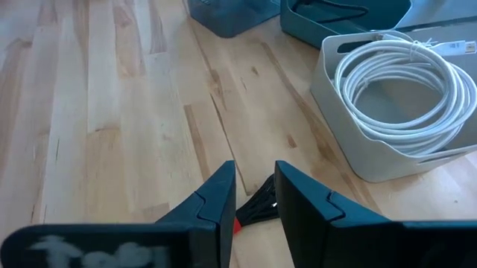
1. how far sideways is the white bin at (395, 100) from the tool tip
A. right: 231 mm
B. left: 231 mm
A
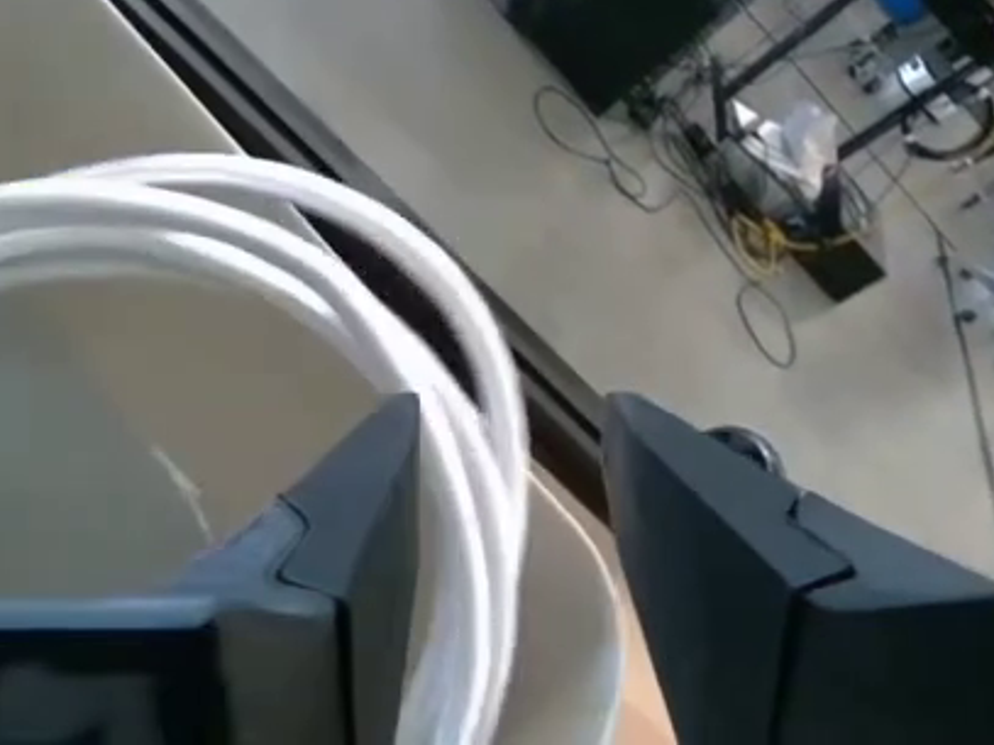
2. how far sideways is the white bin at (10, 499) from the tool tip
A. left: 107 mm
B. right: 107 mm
A
